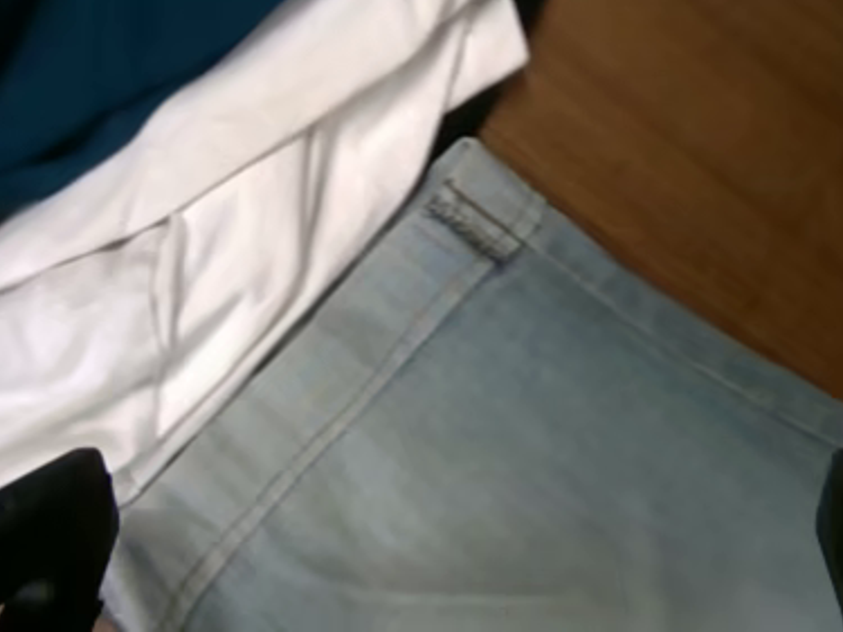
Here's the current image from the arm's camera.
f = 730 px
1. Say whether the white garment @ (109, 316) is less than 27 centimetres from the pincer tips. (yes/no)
Yes.
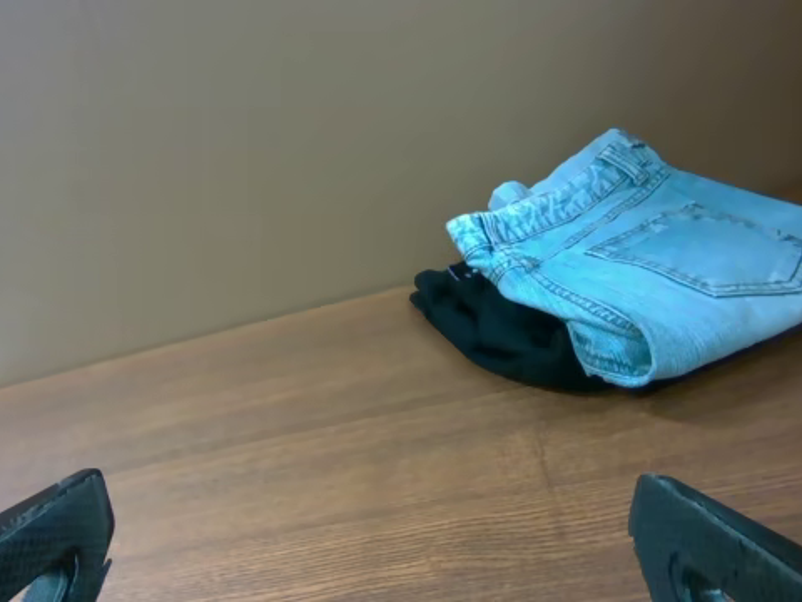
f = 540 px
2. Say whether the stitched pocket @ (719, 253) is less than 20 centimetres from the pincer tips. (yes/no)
No.
